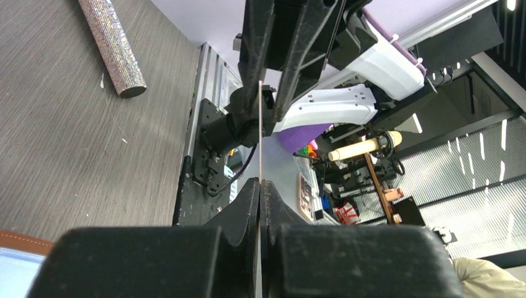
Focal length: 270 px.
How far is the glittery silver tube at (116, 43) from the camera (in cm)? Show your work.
Real size ≈ 3.9 cm
Edge pixels: (100, 51), (127, 39)
Apparent size = √((127 - 100)² + (51 - 39)²) = 30 px
Distance = focal length × real size / apparent size = 270 × 3.9 / 30 = 35.1 cm
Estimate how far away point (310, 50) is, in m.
0.196
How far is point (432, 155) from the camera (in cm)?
400.4
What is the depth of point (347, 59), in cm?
31.2
